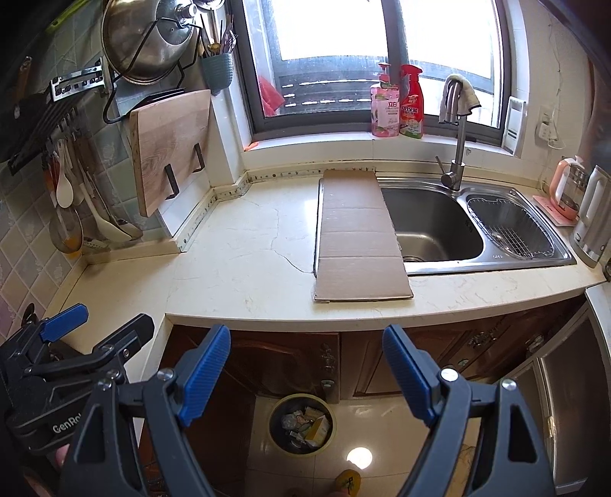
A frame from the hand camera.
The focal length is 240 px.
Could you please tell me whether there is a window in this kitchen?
Yes, there is a window in the kitchen.

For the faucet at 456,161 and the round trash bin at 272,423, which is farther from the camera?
The round trash bin is deeper.

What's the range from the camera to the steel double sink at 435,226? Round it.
The steel double sink at 435,226 sits about 27 inches away.

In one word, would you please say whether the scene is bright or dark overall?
Bright

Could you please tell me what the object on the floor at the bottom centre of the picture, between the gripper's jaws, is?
It is a round trash bin with some rubbish inside.

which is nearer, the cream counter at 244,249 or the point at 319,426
It looks like the cream counter is nearer.

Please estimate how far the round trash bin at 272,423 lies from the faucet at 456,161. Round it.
~42 inches

